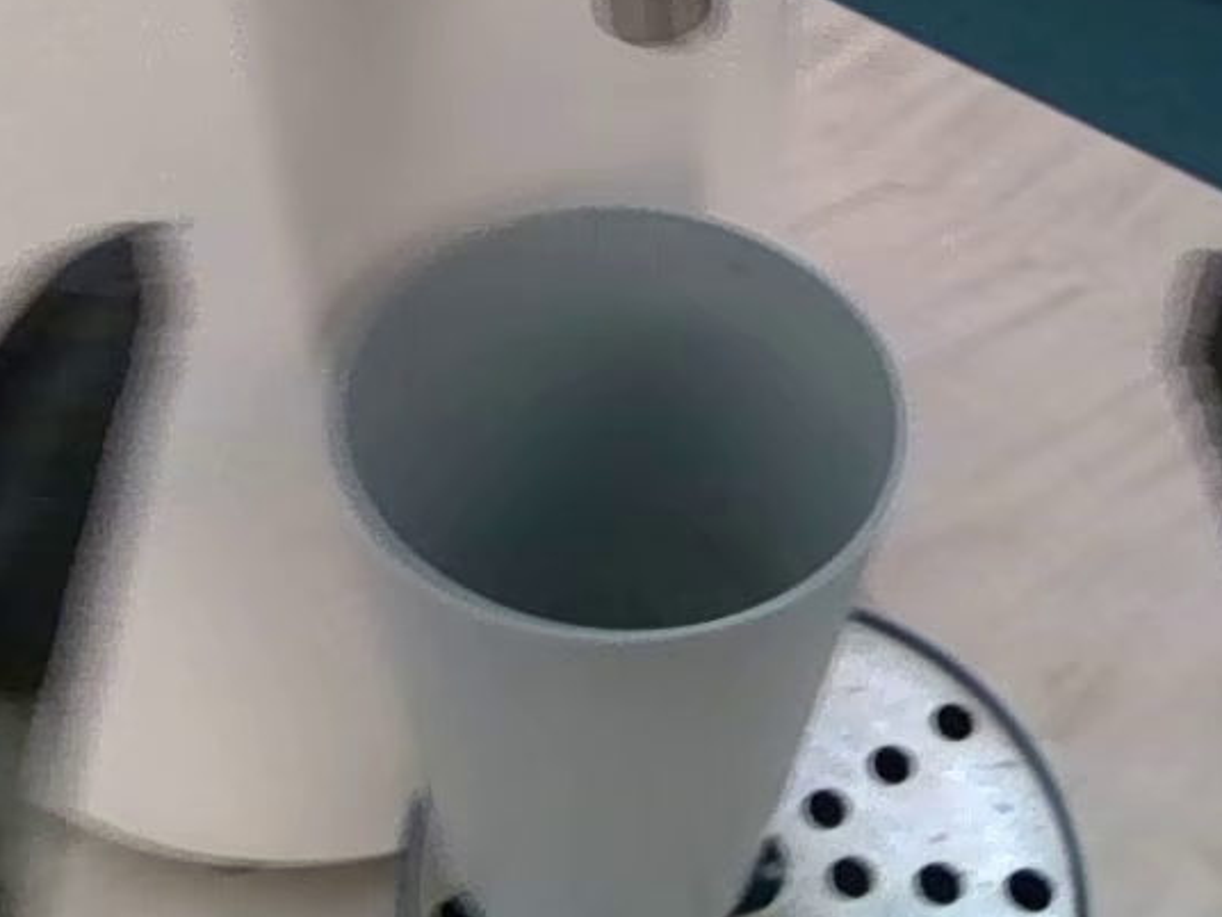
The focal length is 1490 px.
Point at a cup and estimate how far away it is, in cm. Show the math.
Position in the image: (616, 379)
Endpoints: (564, 211), (737, 899)
Apparent size = √((737 - 564)² + (899 - 211)²) = 709 px
Real size ≈ 12.2 cm
Distance from the camera = focal length × real size / apparent size = 1490 × 12.2 / 709 = 25.6 cm
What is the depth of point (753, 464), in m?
0.25
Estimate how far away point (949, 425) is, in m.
0.42
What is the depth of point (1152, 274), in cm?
46.7
